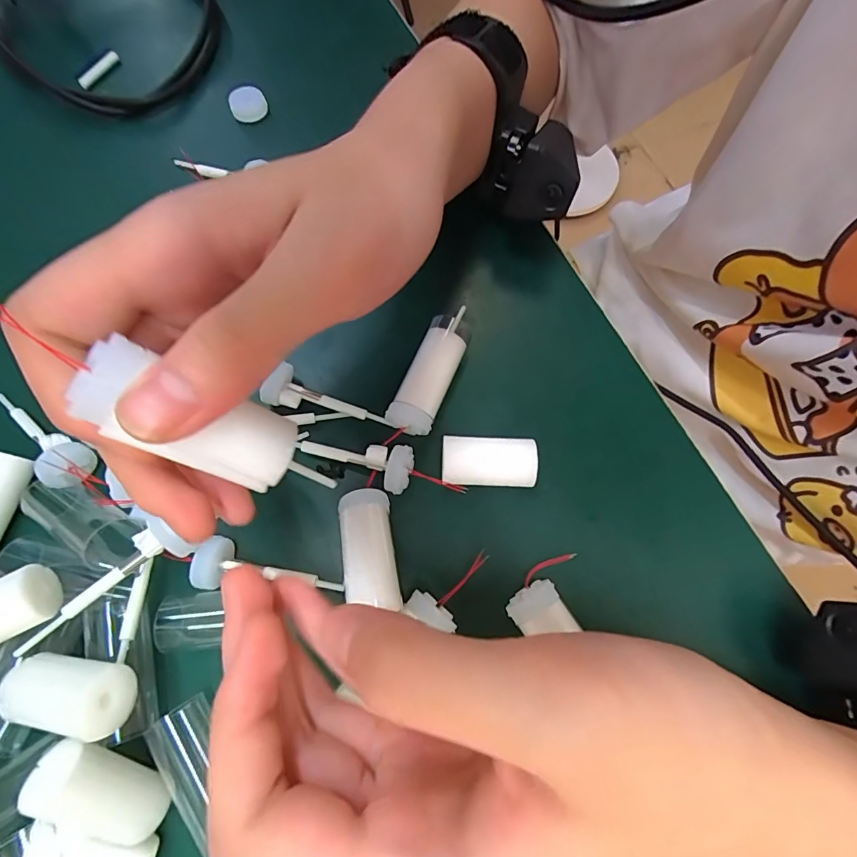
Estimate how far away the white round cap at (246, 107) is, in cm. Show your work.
Edge pixels: (228, 104), (268, 104)
Physical span ≈ 2.4 cm
Span in the image = 268 − 228 = 40 px
Focal length ≈ 440 px
Depth = focal length × physical span / span in the image = 440 × 2.4 / 40 = 26.4 cm
